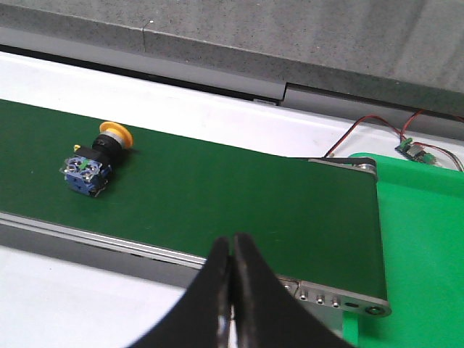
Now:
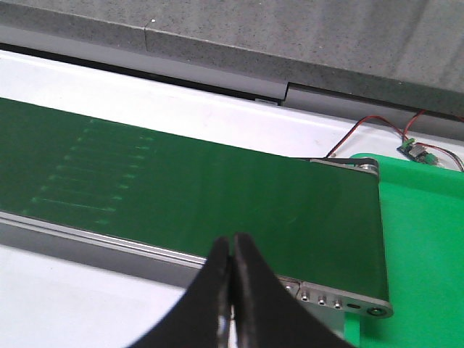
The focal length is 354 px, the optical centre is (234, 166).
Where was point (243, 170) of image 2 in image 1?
[242, 170]
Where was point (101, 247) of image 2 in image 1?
[99, 247]
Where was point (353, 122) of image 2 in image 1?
[351, 122]
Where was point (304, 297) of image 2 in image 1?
[303, 296]
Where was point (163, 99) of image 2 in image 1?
[162, 100]
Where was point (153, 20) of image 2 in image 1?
[151, 21]
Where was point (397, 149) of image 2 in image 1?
[395, 149]
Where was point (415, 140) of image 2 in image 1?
[413, 139]
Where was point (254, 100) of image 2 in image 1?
[252, 100]
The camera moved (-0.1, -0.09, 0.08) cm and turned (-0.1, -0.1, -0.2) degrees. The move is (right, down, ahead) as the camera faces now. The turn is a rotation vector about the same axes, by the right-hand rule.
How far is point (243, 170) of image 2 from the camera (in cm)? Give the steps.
Match in image 1: (242, 170)
Lens distortion: small
With the camera's turn undone = (242, 170) rotated by (0.1, 0.1, 0.2) degrees = (243, 169)
Shift in y = 169 − 170 = -1 px, too small to triangulate
Depth ≈ 38.6 cm
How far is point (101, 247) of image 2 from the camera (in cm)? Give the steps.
Match in image 1: (99, 247)
Lens distortion: small
With the camera's turn undone = (99, 247) rotated by (0.1, 0.1, 0.2) degrees = (99, 246)
Shift in x = 99 − 101 = -2 px, too small to triangulate
Depth ≈ 32.9 cm
